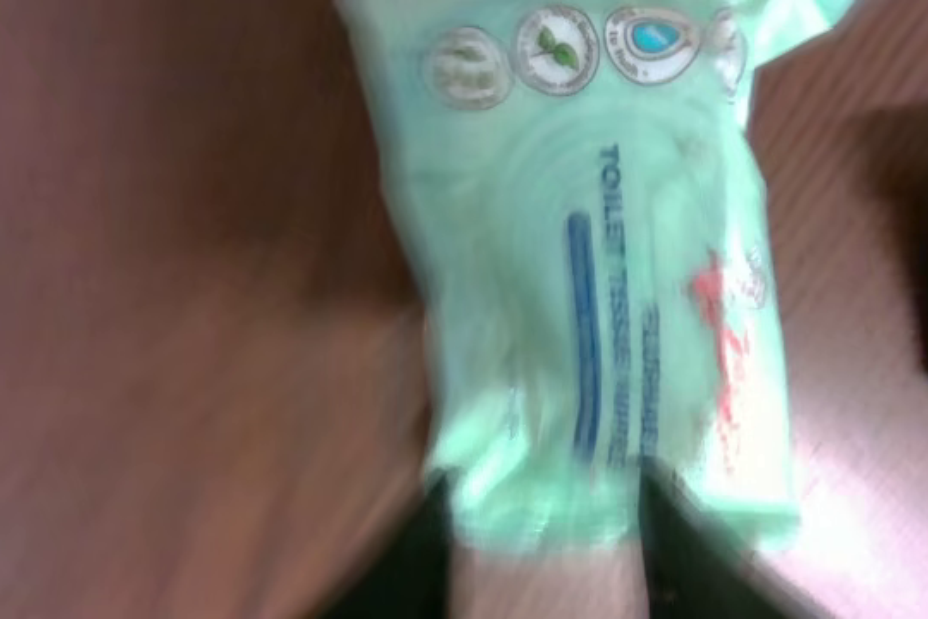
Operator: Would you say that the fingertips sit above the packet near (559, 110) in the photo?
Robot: no
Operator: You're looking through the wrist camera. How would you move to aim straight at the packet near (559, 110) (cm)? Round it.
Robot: right 1, up 6
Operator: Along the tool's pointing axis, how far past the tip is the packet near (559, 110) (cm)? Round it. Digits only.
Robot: 3
